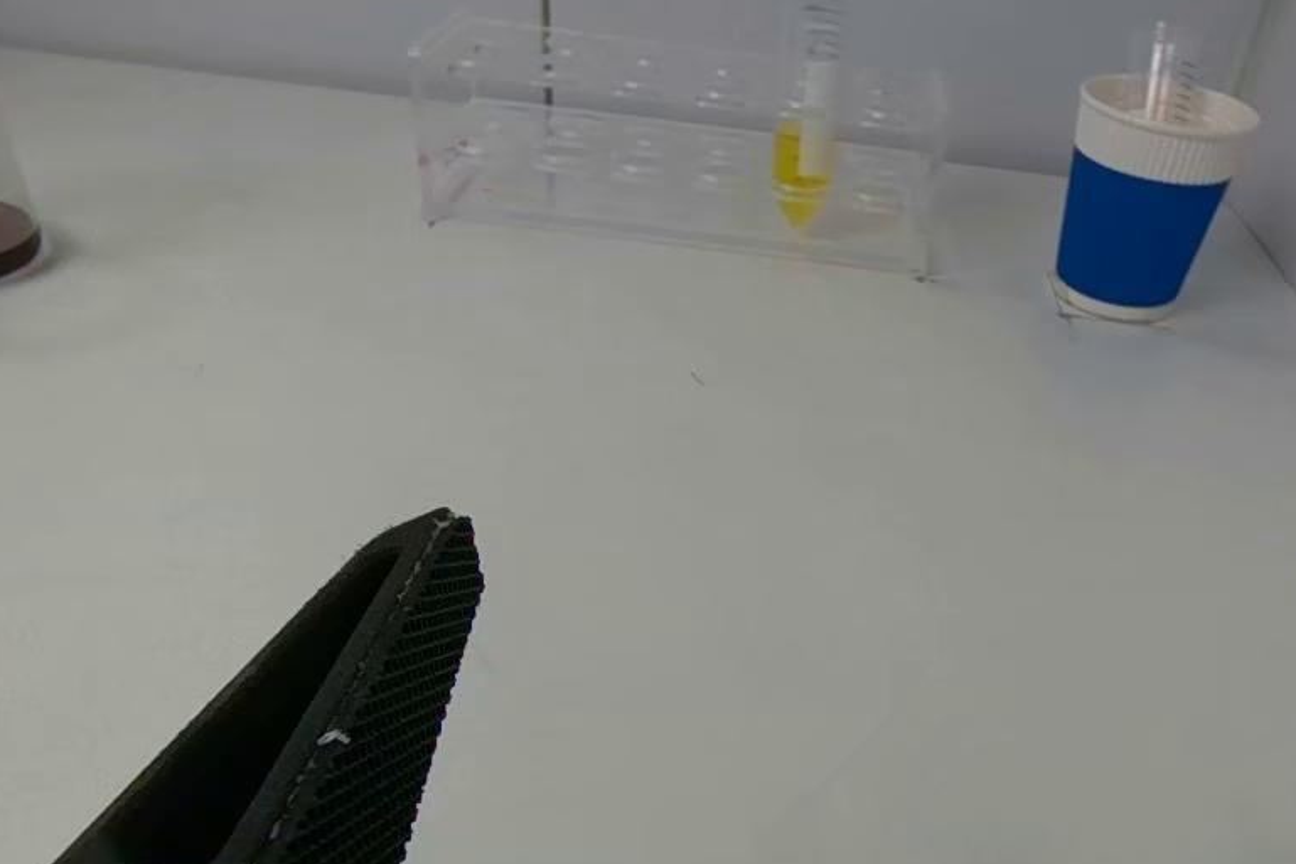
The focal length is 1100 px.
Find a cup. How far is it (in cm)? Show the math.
Pixel: (1155, 167)
Edges: (1124, 319), (1167, 118)
Apparent size = √((1167 - 1124)² + (319 - 118)²) = 206 px
Physical size ≈ 8.9 cm
Depth = focal length × physical size / apparent size = 1100 × 8.9 / 206 = 47.5 cm
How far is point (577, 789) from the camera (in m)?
0.27
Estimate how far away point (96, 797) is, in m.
0.25
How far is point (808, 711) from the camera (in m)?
0.29
